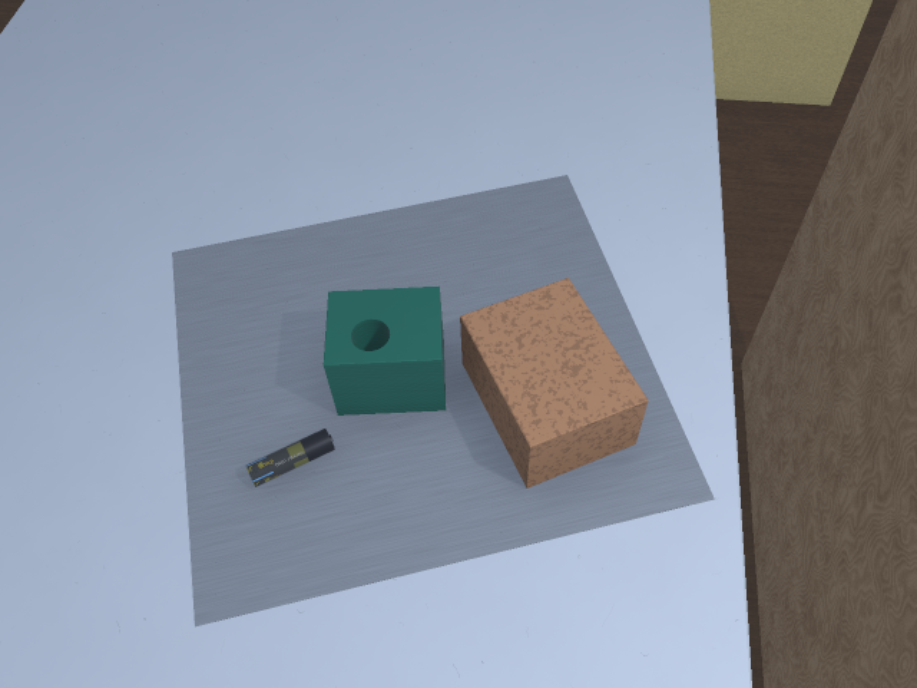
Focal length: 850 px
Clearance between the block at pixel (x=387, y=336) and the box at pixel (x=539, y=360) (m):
0.014
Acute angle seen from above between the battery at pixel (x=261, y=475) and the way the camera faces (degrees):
64
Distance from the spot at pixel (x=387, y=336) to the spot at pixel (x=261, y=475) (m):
0.139
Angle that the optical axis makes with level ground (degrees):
55
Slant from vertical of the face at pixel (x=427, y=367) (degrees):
1
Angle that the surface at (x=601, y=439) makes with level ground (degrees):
90
